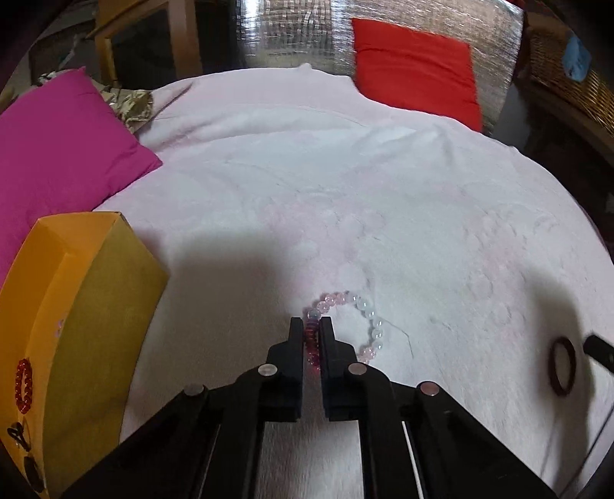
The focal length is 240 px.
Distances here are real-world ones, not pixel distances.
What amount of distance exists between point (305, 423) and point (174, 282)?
0.122 metres

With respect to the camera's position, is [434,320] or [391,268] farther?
[391,268]

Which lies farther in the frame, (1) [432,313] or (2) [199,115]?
(2) [199,115]

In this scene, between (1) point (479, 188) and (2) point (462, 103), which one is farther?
(2) point (462, 103)

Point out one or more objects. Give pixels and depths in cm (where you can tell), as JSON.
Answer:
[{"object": "silver foil panel", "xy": [291, 35]}, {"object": "orange box", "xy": [73, 306]}, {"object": "pale pink bedspread", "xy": [307, 172], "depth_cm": 22.5}, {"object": "red cushion", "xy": [414, 65]}, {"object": "magenta cushion", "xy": [58, 145]}, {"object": "dark brown ring bangle", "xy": [562, 365]}]

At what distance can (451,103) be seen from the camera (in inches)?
17.42

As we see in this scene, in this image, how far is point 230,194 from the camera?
20.4cm

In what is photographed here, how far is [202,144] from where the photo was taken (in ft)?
1.018

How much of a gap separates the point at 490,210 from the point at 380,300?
0.589 ft

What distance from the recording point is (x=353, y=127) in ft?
1.047

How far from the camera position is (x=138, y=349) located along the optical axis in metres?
0.112

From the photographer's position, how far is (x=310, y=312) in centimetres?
13.7

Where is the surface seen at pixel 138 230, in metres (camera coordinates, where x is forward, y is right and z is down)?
(0.180, -0.158, -0.031)

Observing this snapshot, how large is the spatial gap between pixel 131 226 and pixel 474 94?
2.836ft

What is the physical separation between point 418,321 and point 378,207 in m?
0.103

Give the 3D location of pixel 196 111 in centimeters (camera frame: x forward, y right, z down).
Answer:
(31.4, -19.0, -26.5)

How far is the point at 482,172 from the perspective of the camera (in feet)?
0.808

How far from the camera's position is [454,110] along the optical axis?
448mm
